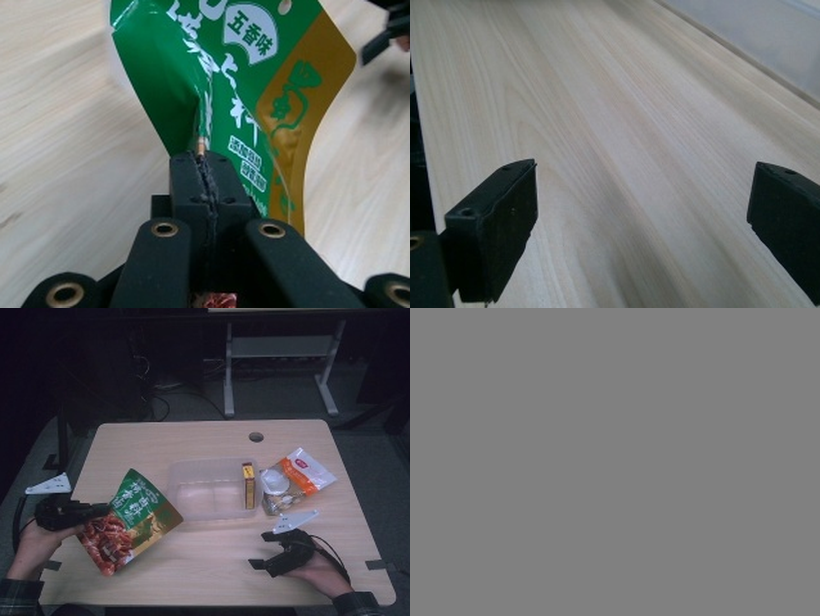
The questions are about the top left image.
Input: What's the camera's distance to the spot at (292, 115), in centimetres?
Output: 18.4 cm
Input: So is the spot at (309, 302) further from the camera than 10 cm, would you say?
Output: No
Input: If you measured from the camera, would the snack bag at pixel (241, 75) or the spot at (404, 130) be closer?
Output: The snack bag at pixel (241, 75)
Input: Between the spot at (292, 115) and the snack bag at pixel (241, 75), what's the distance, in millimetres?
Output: 37 mm
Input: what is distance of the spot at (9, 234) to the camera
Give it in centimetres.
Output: 20.5 cm
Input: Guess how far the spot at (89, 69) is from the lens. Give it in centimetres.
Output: 31.5 cm
